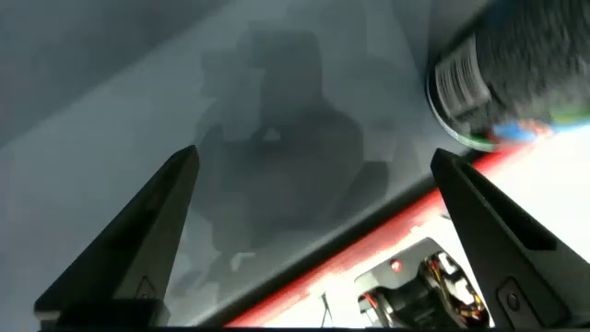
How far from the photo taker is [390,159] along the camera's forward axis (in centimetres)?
16.2

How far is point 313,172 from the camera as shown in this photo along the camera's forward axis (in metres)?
0.164

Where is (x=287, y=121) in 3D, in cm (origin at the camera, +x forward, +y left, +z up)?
(16.6, 0.5, 2.8)

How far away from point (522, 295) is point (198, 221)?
0.140m

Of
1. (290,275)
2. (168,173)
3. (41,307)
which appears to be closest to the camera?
(41,307)

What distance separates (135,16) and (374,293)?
2.874ft

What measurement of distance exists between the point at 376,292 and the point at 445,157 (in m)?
0.842

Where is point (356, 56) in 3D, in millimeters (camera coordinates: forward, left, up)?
(167, -34, 64)

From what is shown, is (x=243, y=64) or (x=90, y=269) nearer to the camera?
(x=90, y=269)

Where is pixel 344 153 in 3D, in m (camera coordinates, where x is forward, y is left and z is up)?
(0.164, -0.026, 0.010)

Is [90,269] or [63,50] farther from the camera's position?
[63,50]

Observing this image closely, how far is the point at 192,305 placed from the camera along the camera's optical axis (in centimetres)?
16.0

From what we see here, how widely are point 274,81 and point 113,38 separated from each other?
3.82 inches

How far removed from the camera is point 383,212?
16.1cm

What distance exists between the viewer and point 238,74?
16.9 centimetres

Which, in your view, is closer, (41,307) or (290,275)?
(41,307)

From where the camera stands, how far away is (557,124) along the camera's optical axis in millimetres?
113

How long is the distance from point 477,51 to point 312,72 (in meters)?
0.078

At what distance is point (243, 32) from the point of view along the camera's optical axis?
171mm

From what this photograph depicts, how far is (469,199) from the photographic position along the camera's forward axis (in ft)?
0.329

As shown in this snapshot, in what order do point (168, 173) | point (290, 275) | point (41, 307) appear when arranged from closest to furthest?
1. point (41, 307)
2. point (168, 173)
3. point (290, 275)

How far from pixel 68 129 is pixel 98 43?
0.052 m

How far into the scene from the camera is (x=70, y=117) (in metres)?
0.171
